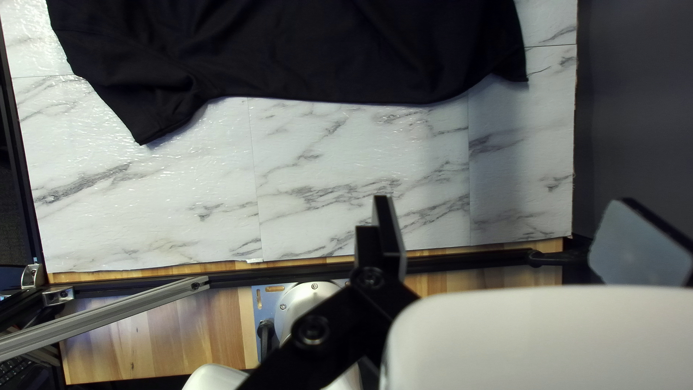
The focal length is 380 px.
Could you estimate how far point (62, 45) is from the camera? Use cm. 48.9
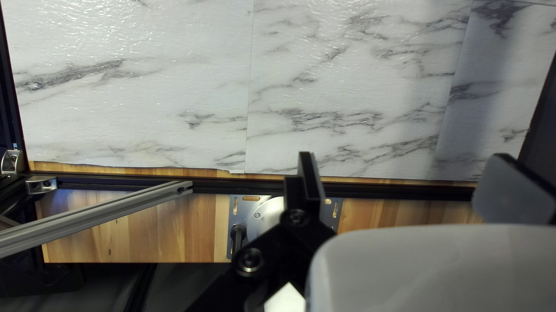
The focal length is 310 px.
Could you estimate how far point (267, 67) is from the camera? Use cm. 43.3
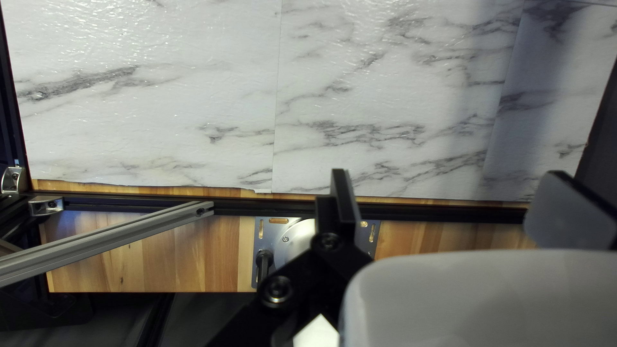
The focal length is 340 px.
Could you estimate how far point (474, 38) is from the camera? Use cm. 44.2
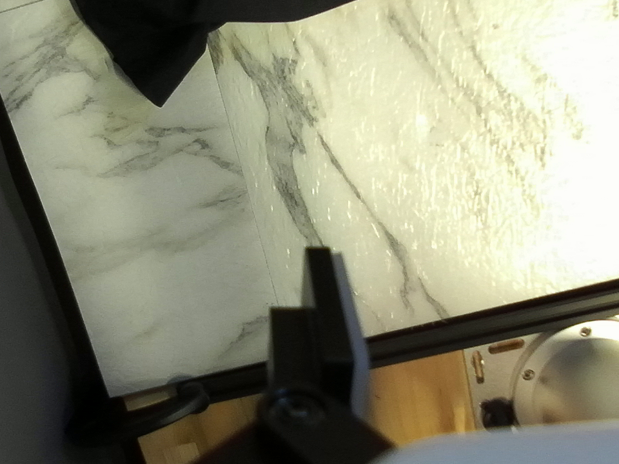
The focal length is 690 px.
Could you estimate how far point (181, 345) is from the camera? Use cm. 56.4
